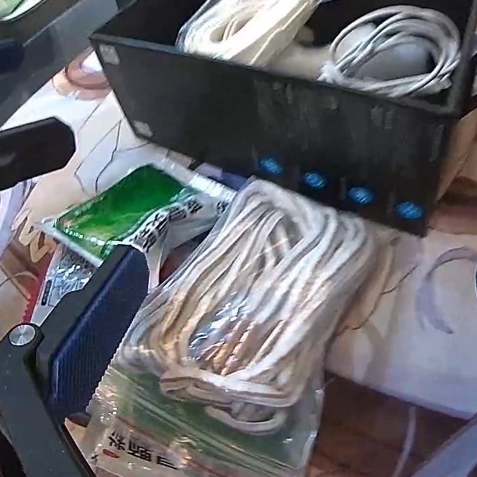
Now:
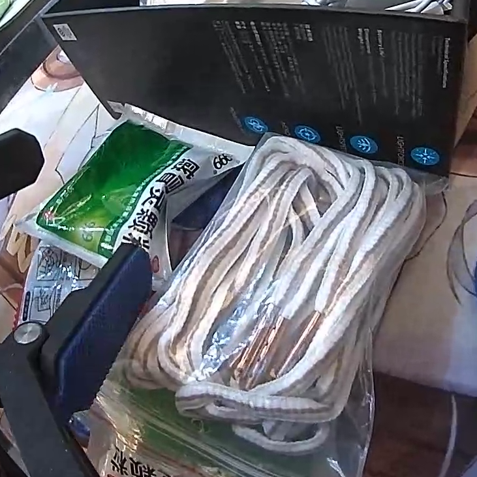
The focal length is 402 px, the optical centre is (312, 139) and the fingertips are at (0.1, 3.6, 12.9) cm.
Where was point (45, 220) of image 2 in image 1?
[62, 226]
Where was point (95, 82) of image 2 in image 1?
[128, 104]
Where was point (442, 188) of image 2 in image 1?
[417, 239]
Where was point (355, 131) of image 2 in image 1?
[356, 183]
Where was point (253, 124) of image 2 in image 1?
[269, 165]
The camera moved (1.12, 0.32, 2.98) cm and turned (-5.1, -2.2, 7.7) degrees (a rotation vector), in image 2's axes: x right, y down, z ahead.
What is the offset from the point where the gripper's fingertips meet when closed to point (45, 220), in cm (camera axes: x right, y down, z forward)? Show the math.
In image 1: (62, 226)
Lens distortion: too large to triangulate
Depth by eye ≈ 13.5 cm
Right of the camera ≈ -10.9 cm
Down from the camera ≈ 3.3 cm
From the fingertips = (right, down, depth) - fingertips = (-10.9, 3.3, 13.5) - (0.1, 3.6, 12.9) = (-11.0, -0.3, 0.6) cm
Between the fingers? no
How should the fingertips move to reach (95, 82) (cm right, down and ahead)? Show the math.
In image 1: (128, 104)
Lens distortion: too large to triangulate
Depth by eye ≈ 18.5 cm
Right of the camera ≈ -11.2 cm
Down from the camera ≈ -2.9 cm
From the fingertips = (right, down, depth) - fingertips = (-11.2, -2.9, 18.5) - (0.1, 3.6, 12.9) = (-11.3, -6.5, 5.6) cm
Between the fingers? no
